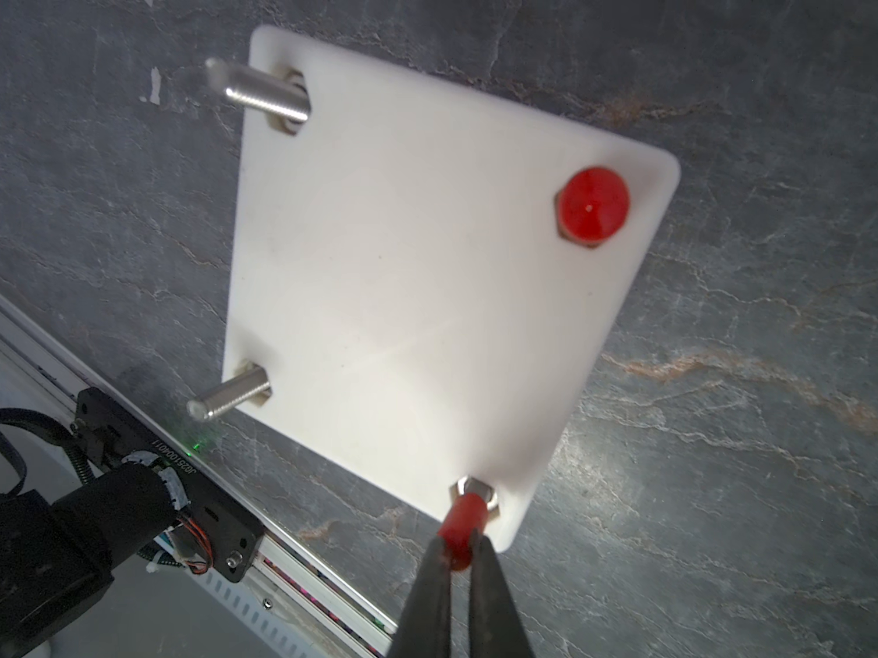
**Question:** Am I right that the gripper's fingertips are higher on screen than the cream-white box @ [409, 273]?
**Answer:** no

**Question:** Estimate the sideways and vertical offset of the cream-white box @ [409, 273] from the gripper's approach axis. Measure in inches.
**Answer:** 1in to the left; 2in up

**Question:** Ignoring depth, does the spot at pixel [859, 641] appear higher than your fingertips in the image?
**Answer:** no

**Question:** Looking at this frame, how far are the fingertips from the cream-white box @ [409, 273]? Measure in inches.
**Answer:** 3in

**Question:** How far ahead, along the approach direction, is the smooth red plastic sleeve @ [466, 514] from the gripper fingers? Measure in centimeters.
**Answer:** 1cm

